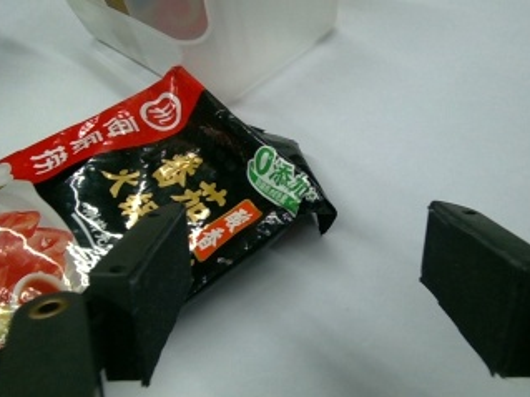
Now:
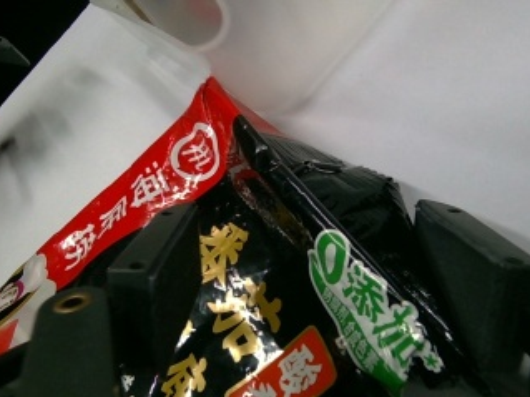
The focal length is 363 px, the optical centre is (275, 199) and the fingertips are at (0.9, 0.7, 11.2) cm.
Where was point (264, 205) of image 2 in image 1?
[215, 142]
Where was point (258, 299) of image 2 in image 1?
[209, 191]
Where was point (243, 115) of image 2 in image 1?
[208, 91]
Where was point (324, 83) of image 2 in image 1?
[251, 92]
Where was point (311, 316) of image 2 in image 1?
[246, 195]
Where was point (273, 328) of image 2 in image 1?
[220, 204]
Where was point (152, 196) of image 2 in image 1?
[125, 132]
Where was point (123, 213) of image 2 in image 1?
[100, 139]
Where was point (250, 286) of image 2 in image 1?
[203, 185]
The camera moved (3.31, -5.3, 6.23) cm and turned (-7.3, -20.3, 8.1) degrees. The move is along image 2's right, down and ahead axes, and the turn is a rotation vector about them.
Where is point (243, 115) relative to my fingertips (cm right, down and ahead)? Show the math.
In image 1: (208, 91)
Lens distortion: small
Corrected for the turn = (208, 91) rotated by (7.3, 20.3, -8.1) degrees = (319, 41)
Disparity in x = 319 − 243 = 76 px
Pixels from centre = 319 − 275 = 44 px
Depth = (focal length × move right − pixels from centre × move ahead) / disparity = (363 × 3.31 − 44 × 6.23) / 76 = (1201.53 − 274.12) / 76 = 927.41 / 76 = 12.2 cm
Right of the camera = (x − centre x) × depth / focal length = (243 − 275) × 12.2 / 363 = -1.1 cm
Down from the camera = (y − centre y) × depth / focal length = (115 − 199) × 12.2 / 363 = -2.8 cm
From the fingertips = (right, down, depth) − fingertips = (-1.1, -2.8, 12.2) − (0.9, 0.7, 11.2) = (-2.0, -3.5, 1.0) cm
Between the fingers? no
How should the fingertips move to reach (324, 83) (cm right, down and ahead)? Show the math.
In image 1: (251, 92)
Lens distortion: small
Corrected for the turn = (251, 92) rotated by (7.3, 20.3, -8.1) degrees = (364, 30)
Disparity in y = 30 − 83 = -53 px
Pixels from centre = 30 − 199 = -169 px
Depth = (focal length × move down − pixels from centre × move ahead) / disparity = (363 × (-5.3) − (-169) × 6.23) / (-53) = (-1923.9 − (-1052.87)) / (-53) = -871.03 / (-53) = 16.4 cm
Right of the camera = (x − centre x) × depth / focal length = (324 − 275) × 16.4 / 363 = 2.2 cm
Down from the camera = (y − centre y) × depth / focal length = (83 − 199) × 16.4 / 363 = -5.2 cm
From the fingertips = (right, down, depth) − fingertips = (2.2, -5.2, 16.4) − (0.9, 0.7, 11.2) = (1.3, -5.9, 5.2) cm
Between the fingers? no
